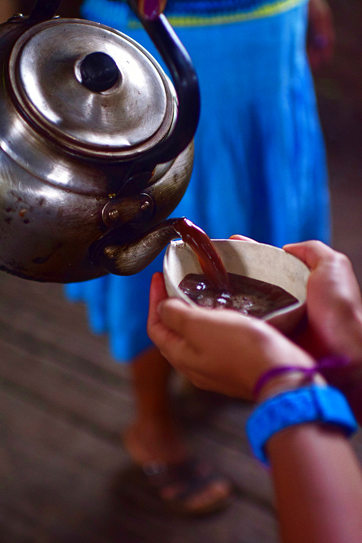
<question>How far does the purple ribbon bracelet located at (300, 369) lie from the point of view of this shot, in cm? Return JSON.</question>
<answer>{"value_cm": 54.7}</answer>
<question>Distance between the brown sandal located at (186, 486) and the blue beaded bracelet located at (298, 414) please
Give it in cm. Return JSON.</question>
<answer>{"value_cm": 85.9}</answer>
<question>Quick one: depth of the white ceramic bowl located at (247, 266), in cm? Return JSON.</question>
<answer>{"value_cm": 65.4}</answer>
<question>Depth ordering question: the brown sandal located at (186, 486) in front of the blue beaded bracelet located at (298, 414) relative to the camera? Return JSON.</question>
<answer>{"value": false}</answer>
